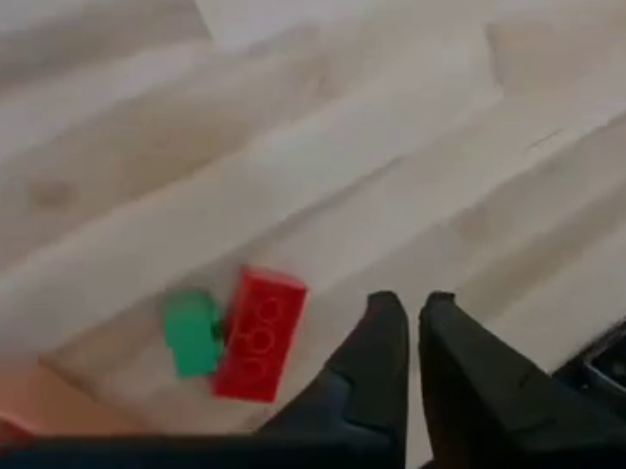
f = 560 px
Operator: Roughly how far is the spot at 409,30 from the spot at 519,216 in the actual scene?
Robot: 13.3 cm
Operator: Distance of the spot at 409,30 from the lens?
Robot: 29.5 cm
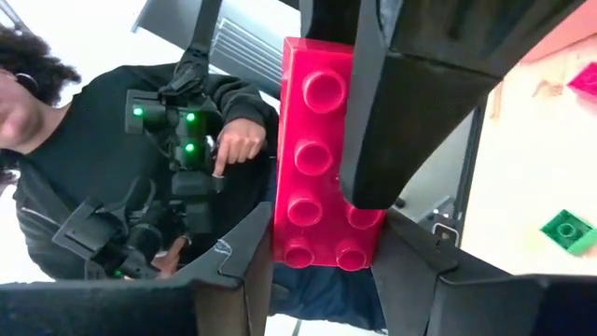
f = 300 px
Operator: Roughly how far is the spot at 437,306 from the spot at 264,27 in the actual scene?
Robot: 364.2 cm
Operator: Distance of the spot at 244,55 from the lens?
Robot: 334.5 cm
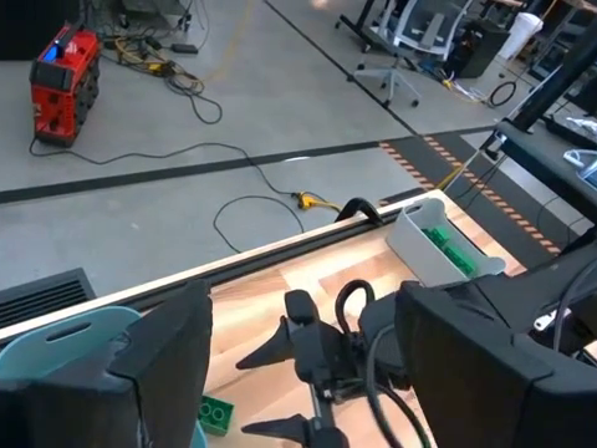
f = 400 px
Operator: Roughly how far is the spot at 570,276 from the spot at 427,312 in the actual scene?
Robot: 40.6 cm
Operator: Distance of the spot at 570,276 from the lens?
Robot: 41.4 cm
